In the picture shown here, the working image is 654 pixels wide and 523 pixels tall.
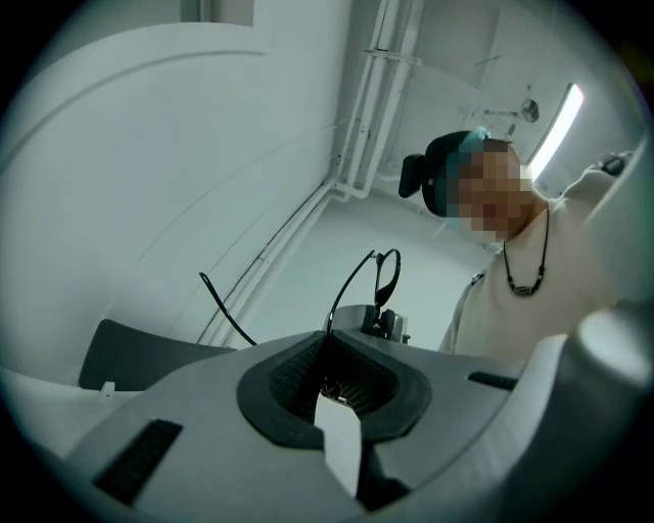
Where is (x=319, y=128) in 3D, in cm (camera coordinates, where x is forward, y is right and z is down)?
(95.2, -4.8, -98.1)

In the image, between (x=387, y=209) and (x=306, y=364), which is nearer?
(x=306, y=364)

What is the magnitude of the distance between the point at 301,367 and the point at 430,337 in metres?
1.42

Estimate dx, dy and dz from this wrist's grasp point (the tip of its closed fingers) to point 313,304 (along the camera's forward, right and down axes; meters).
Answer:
(0.965, -0.098, 0.280)

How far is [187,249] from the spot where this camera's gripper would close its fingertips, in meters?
0.64

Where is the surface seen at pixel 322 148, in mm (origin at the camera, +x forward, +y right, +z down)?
(1149, -28, -939)

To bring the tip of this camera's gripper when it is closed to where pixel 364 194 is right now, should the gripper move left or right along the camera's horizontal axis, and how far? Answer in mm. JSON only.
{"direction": "right", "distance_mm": 386}

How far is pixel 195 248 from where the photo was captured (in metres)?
0.50

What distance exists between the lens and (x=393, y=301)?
3.815 feet

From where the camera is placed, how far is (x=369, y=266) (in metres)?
1.29

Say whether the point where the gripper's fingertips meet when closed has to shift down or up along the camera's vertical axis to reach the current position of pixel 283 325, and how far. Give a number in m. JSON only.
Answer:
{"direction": "down", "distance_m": 0.399}

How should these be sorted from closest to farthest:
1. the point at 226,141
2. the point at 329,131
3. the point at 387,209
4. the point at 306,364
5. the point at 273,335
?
1. the point at 306,364
2. the point at 226,141
3. the point at 273,335
4. the point at 329,131
5. the point at 387,209

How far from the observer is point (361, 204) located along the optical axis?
1.69 metres

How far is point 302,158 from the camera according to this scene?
96.6cm

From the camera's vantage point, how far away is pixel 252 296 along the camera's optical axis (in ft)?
3.05

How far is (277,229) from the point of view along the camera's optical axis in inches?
41.51

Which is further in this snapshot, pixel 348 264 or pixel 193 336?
pixel 348 264

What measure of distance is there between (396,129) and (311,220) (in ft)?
4.66

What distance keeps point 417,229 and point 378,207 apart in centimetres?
52.0

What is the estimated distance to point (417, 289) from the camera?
124.1 cm

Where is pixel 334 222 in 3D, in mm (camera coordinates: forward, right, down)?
(1498, 89, -362)

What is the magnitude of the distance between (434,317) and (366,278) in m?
0.71

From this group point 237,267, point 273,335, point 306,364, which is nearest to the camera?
point 306,364

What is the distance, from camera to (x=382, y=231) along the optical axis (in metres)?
1.53

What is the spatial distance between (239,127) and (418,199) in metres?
1.95

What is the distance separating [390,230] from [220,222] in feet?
4.95

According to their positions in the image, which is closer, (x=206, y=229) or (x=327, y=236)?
(x=206, y=229)
